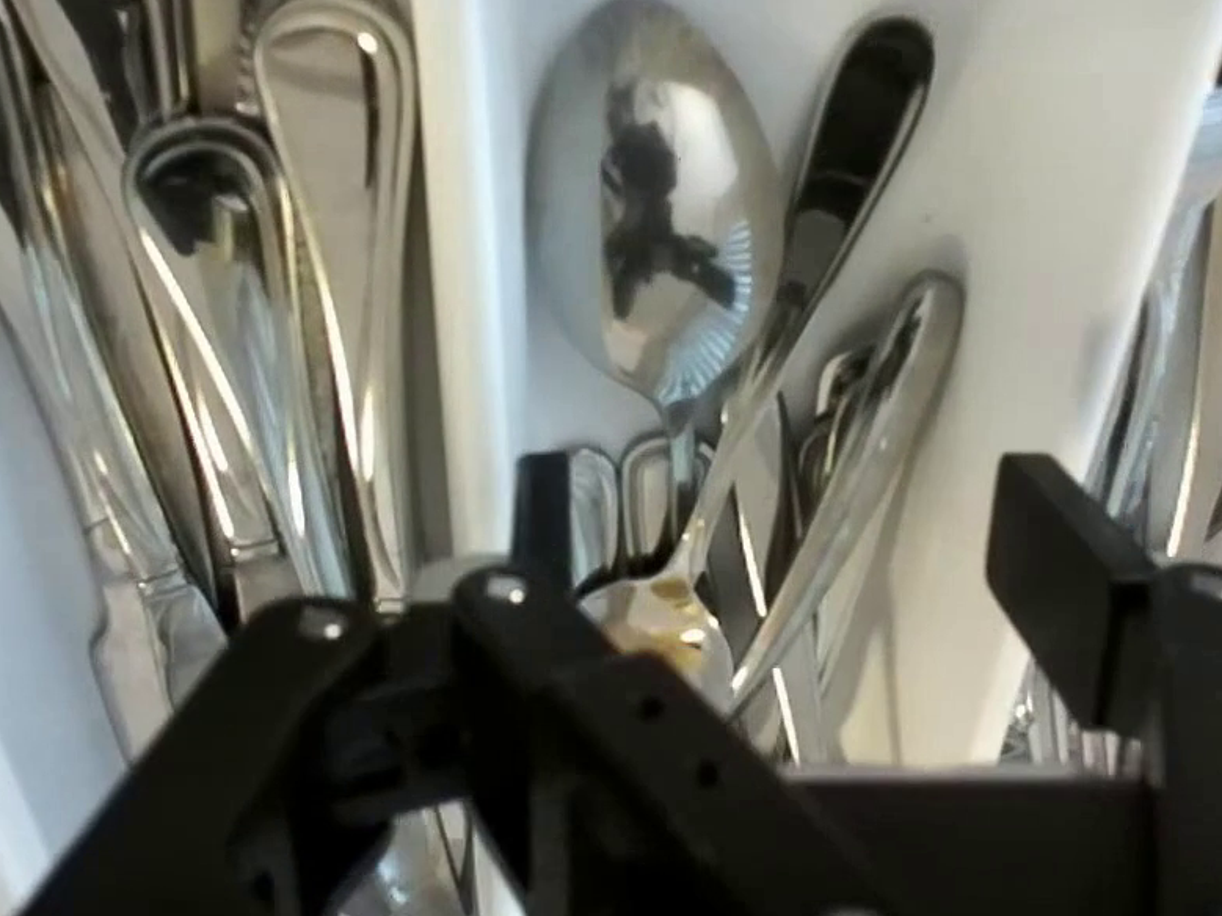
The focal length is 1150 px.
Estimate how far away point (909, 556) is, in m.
0.23
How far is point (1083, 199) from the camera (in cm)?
17.2
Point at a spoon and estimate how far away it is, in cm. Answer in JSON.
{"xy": [656, 212], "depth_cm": 18.4}
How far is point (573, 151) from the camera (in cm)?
17.7
